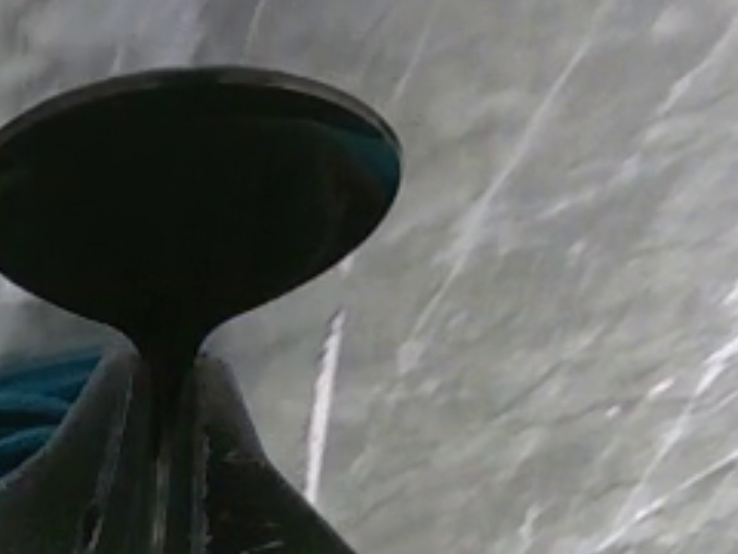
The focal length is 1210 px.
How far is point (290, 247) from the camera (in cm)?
12.3
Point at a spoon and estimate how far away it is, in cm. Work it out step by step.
Position in the image: (186, 195)
Opposite edges: (28, 291), (328, 87)
Apparent size = sqrt((328 - 28)^2 + (291 - 87)^2) = 363 px
True size ≈ 3.7 cm
Distance from the camera = focal length * true size / apparent size = 1210 * 3.7 / 363 = 12.3 cm
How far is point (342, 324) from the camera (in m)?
0.217
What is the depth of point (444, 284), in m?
0.220
